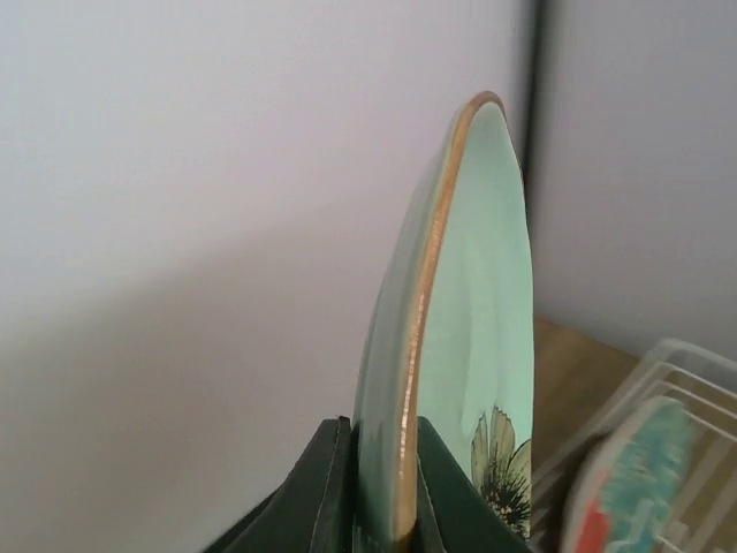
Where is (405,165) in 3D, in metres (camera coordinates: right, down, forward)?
(0.042, -0.149, 0.582)

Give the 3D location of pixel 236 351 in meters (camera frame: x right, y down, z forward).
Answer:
(-0.148, 0.077, 0.487)

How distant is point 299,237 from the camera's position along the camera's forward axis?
1.633ft

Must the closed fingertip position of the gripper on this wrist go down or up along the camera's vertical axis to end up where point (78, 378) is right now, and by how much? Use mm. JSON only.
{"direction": "down", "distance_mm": 48}

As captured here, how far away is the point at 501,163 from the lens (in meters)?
0.160

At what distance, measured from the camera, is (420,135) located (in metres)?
0.584

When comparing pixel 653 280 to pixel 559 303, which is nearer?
pixel 653 280

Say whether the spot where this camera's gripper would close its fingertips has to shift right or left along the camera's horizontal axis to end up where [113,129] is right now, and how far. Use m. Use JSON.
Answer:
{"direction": "left", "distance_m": 0.194}

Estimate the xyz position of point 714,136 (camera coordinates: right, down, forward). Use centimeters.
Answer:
(44.5, -18.8, 58.1)

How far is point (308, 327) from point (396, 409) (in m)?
0.489

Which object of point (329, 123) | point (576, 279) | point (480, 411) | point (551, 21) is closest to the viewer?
point (480, 411)

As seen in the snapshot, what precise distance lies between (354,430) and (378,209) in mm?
506

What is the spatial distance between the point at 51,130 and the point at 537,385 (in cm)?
68.2

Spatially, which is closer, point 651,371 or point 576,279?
point 651,371

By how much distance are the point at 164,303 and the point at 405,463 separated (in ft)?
1.291

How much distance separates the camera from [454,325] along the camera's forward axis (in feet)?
0.509

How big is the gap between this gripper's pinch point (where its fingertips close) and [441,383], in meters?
0.061

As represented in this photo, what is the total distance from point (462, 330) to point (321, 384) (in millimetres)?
472

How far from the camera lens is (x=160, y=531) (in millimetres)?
492

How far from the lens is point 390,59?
50.4cm

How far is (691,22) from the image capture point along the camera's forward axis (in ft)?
1.809

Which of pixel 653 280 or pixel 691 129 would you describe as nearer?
pixel 691 129

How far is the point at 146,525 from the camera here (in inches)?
18.74

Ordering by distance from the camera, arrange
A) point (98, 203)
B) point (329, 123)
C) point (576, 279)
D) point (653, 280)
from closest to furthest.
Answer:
point (98, 203), point (329, 123), point (653, 280), point (576, 279)

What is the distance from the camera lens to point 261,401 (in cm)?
53.8

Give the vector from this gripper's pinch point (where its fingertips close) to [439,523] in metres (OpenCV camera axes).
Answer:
(0.007, -0.005, -0.041)

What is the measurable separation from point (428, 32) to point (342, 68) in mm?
141
